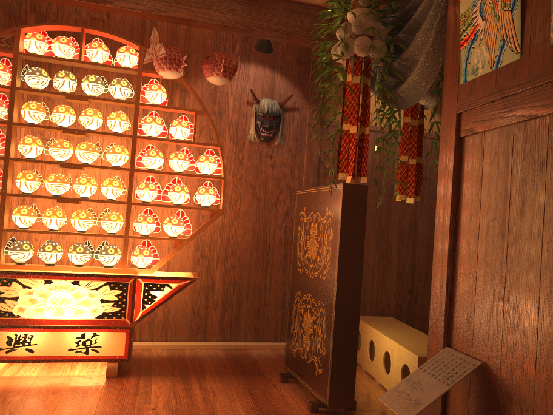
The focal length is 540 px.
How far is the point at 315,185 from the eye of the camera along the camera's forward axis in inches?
178

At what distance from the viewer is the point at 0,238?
11.3 ft

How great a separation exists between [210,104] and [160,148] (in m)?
0.53

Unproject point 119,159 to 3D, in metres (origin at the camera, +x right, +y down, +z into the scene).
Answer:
(-1.02, -0.31, 3.61)

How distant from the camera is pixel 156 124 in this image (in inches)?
144

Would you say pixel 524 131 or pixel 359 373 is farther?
pixel 359 373

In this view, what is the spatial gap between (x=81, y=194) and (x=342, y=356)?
6.46ft

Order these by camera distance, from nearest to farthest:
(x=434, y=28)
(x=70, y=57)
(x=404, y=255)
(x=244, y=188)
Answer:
(x=434, y=28)
(x=70, y=57)
(x=244, y=188)
(x=404, y=255)

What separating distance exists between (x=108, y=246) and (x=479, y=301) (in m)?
2.49

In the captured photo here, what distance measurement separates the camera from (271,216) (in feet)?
14.6

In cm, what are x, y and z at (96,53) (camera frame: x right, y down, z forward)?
(-115, -100, 358)

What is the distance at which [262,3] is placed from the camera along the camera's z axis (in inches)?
143

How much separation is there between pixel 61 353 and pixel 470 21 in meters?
2.95

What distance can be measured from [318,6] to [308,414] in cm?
265

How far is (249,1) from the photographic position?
3611mm

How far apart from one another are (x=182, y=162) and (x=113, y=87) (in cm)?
65

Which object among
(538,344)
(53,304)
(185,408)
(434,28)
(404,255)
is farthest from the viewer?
(404,255)

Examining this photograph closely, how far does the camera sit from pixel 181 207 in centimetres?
369

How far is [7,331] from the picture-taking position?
3341 millimetres

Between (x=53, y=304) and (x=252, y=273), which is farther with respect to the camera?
(x=252, y=273)

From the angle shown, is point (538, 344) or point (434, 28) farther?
point (434, 28)

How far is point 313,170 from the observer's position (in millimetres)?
4517

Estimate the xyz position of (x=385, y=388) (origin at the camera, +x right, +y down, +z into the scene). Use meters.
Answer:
(0.69, 1.15, 3.35)
